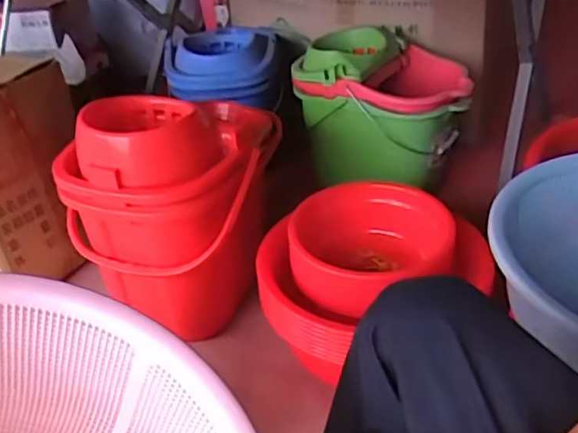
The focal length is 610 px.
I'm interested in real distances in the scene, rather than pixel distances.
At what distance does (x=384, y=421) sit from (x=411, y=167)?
905mm

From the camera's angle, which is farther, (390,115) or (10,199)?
(390,115)

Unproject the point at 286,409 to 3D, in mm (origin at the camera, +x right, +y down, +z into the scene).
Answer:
(-4, 301, 949)

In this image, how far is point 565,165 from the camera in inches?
33.61

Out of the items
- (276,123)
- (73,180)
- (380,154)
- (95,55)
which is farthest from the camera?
(95,55)

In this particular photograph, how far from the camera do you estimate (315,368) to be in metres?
0.972

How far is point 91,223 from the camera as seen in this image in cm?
94.3

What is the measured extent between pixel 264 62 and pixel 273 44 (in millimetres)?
68

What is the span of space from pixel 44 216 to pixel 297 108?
566mm

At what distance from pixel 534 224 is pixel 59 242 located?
33.19 inches

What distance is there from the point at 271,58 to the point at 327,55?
16.8cm

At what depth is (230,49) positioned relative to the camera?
54.96 inches

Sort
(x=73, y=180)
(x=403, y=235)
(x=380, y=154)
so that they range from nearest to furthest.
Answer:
(x=73, y=180)
(x=403, y=235)
(x=380, y=154)

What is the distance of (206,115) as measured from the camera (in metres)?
0.936

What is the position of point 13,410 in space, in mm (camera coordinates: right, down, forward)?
(-229, 162, 495)

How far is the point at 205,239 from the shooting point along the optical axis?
37.34 inches

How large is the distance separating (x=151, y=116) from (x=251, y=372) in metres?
0.453

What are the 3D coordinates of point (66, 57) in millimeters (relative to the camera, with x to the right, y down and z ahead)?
(-571, -407, 1561)

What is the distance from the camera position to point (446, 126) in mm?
1275

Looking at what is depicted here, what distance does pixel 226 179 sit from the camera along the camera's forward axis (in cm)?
91.0

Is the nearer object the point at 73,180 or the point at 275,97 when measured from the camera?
the point at 73,180

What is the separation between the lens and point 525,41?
1.173 meters
